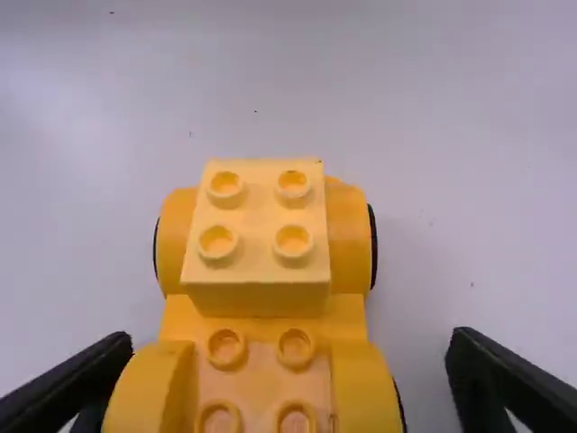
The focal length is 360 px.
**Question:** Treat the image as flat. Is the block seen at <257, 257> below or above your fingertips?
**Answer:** above

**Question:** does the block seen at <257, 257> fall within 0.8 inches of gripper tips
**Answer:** no

